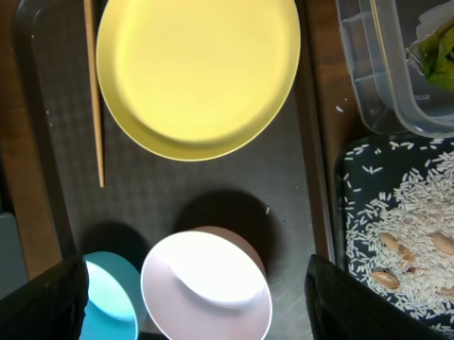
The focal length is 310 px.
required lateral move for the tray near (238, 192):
Right
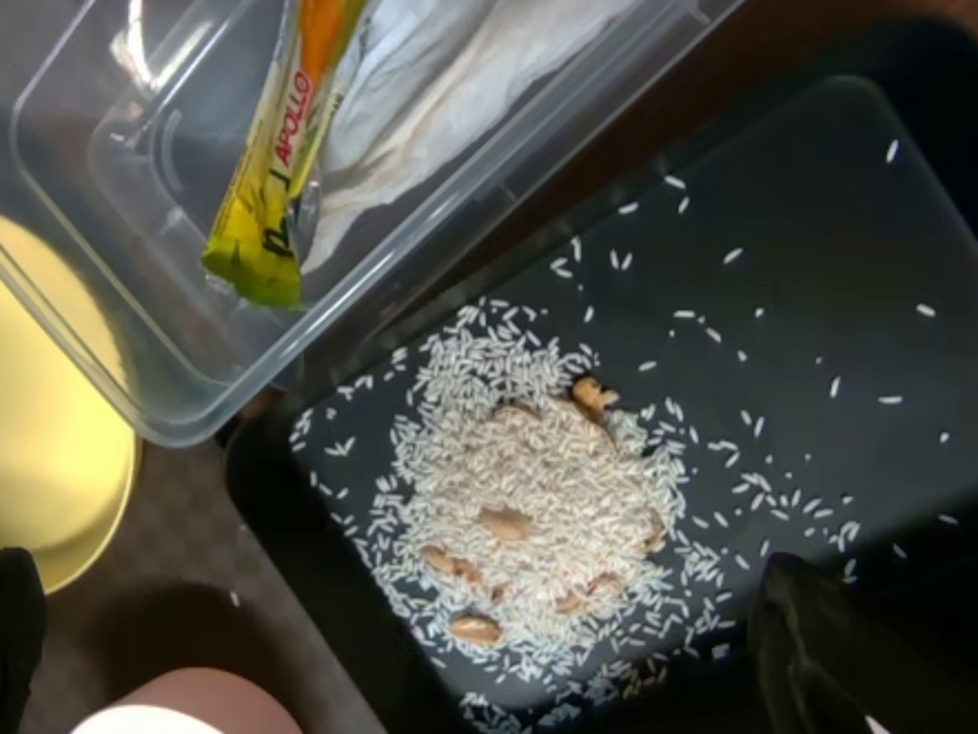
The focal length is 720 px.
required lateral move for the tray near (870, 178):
Right
